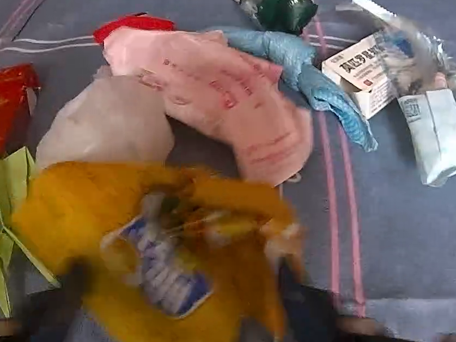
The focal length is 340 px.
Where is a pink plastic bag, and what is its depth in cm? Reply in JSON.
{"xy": [242, 93], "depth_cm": 18.1}
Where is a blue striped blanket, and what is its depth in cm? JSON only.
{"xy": [432, 257], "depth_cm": 15.3}
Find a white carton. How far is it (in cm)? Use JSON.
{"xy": [367, 66], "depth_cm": 20.1}
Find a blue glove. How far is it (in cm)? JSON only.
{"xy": [296, 54], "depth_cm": 21.9}
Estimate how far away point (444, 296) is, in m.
0.14
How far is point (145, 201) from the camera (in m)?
0.13
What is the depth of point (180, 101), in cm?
19.3
